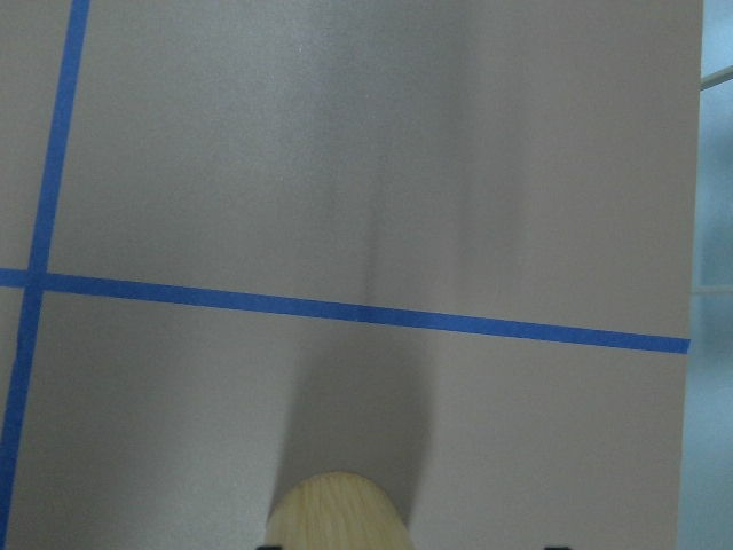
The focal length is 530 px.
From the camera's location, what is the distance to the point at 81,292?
299 millimetres

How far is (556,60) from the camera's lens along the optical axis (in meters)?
0.345

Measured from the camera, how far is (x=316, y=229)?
31.8 centimetres

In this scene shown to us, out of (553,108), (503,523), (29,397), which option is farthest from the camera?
(553,108)

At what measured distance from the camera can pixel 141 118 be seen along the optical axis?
0.309 m

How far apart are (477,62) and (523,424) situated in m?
0.230

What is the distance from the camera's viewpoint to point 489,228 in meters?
0.332

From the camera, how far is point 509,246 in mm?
333

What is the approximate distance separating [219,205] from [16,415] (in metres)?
0.160

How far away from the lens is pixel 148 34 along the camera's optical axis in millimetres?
313

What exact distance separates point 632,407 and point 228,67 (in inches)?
12.93

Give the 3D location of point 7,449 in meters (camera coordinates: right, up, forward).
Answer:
(-0.198, -0.097, 0.289)

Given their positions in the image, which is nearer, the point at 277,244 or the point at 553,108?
the point at 277,244

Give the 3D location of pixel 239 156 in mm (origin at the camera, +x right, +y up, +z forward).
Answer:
(-76, 70, 315)

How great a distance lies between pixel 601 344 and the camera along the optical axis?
1.105 ft

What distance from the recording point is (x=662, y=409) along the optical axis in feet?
1.115

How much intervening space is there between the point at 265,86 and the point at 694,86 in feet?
0.938

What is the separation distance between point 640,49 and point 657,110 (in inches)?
1.67

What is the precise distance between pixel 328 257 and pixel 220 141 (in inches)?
3.68

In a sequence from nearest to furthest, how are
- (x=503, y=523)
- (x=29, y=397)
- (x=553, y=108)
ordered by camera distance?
(x=29, y=397) < (x=503, y=523) < (x=553, y=108)

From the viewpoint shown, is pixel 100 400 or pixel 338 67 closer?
pixel 100 400

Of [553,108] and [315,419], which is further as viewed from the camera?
[553,108]

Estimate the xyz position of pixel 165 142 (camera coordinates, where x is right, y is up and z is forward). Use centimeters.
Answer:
(-11.8, 7.6, 31.0)
